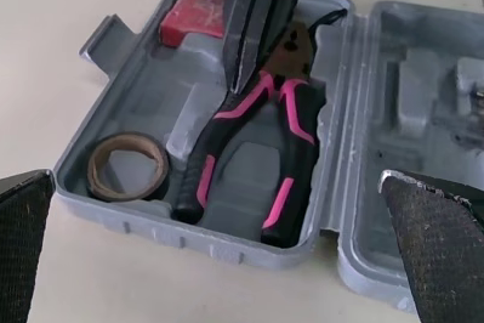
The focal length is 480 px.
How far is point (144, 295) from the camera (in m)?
0.194
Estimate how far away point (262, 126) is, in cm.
25.4
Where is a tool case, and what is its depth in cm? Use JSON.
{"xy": [385, 64], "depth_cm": 26.6}
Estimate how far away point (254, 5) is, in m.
0.236
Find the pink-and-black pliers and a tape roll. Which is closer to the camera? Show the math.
Pink-and-black pliers: at (283, 75), depth ≈ 26.3 cm
Tape roll: at (142, 143), depth ≈ 23.8 cm
Comparison: 23.8 < 26.3
Closer to the camera: tape roll
